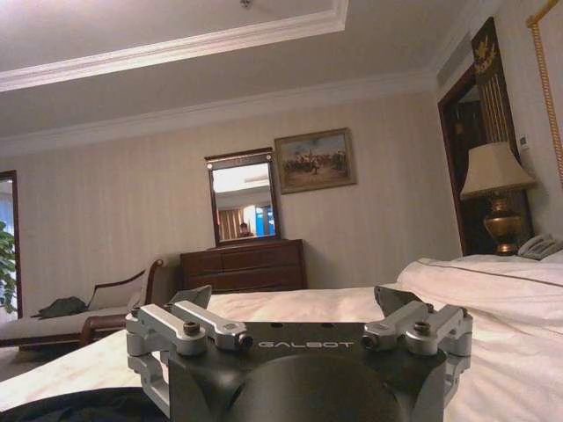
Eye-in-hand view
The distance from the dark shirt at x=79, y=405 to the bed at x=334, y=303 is 0.82 m.
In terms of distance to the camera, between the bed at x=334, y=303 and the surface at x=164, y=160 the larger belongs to the surface at x=164, y=160.
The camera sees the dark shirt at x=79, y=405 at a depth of 0.42 m.
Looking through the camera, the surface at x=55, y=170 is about 3.73 m away.
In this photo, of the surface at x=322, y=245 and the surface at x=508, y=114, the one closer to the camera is the surface at x=508, y=114.
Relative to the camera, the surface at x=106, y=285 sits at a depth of 3.50 m.
